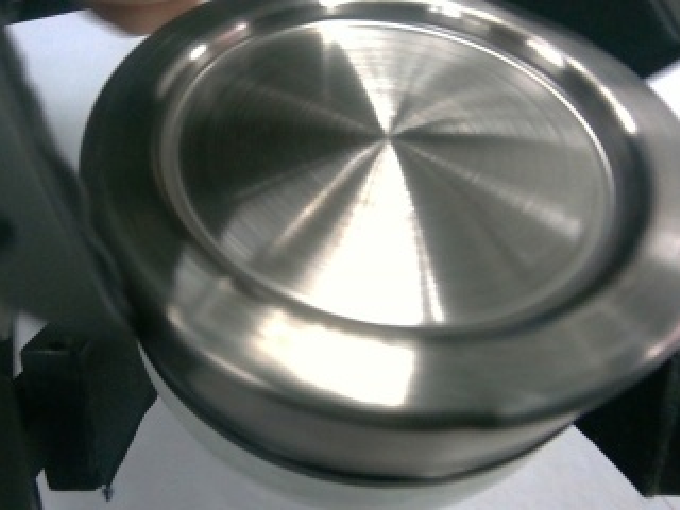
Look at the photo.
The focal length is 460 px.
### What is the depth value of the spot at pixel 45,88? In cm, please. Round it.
The spot at pixel 45,88 sits about 31 centimeters away.

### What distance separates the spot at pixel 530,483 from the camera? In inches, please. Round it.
6 inches, roughly.

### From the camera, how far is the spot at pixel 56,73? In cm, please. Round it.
Its depth is about 32 centimeters.

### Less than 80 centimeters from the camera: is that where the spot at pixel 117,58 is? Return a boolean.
True

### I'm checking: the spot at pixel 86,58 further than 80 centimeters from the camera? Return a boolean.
False

